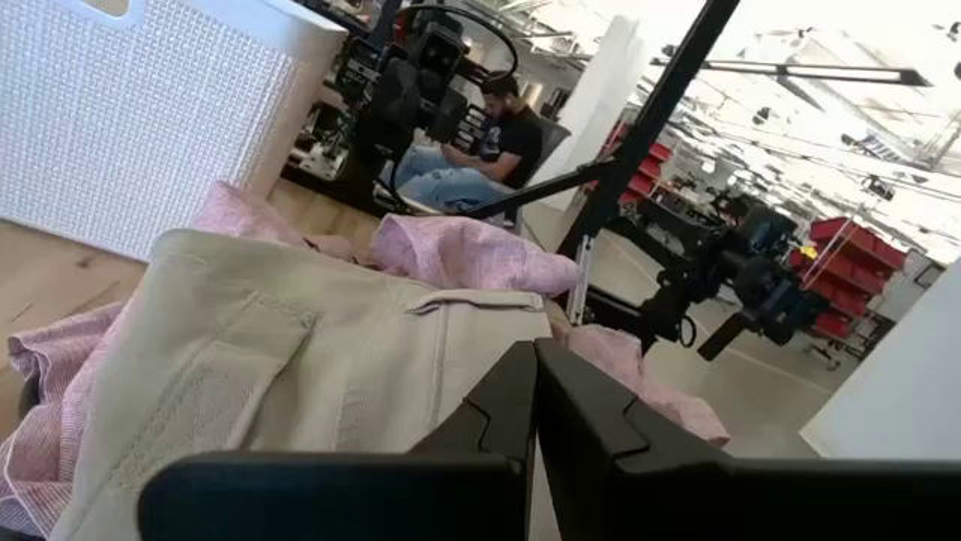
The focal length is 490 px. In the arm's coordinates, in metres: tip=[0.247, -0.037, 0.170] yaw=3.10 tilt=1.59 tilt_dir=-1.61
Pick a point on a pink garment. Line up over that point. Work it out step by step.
Pink garment: at (602, 344)
Spot straight below the gripper: below the image
Error right in the image ~ 0.138 m
Error up in the image ~ 0.265 m
Image right, in the arm's axes = (cos(yaw), sin(yaw)) = (cos(3.10), sin(3.10)) = (-0.999, 0.042)
Image up, in the arm's axes = (-sin(yaw), cos(yaw)) = (-0.042, -0.999)
Move = error right * image right + error up * image up = 0.138 * (-0.999, 0.042) + 0.265 * (-0.042, -0.999) = (-0.149, -0.259) m
Target = tip + move = (0.247, -0.037) + (-0.149, -0.259) = (0.098, -0.296) m
Distance to move = sqrt((-0.149)**2 + (-0.259)**2) = 0.299 m
Lined up before moving (within 0.02 m)? 0.299 >= 0.02, so no
